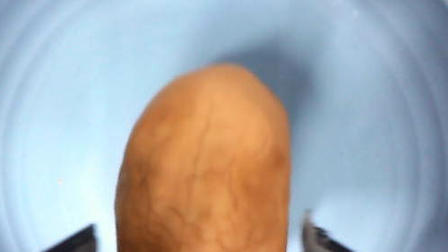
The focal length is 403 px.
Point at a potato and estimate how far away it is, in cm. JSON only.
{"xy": [203, 248], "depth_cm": 10.4}
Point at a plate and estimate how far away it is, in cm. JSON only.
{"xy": [16, 122], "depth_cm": 15.7}
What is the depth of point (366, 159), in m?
0.148
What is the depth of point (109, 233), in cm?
16.6
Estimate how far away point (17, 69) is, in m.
0.151
